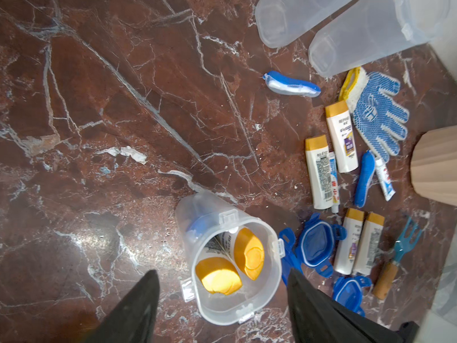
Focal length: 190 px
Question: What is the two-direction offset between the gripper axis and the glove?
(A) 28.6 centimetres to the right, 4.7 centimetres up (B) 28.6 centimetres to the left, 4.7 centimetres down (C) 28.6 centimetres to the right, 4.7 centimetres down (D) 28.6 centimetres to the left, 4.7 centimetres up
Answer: A

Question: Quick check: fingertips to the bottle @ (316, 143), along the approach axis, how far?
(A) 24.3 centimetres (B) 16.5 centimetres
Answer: A

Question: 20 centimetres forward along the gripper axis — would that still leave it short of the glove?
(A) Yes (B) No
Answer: A

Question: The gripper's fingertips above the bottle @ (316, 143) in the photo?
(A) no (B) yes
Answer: A

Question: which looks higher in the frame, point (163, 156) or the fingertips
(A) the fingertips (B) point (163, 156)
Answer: B

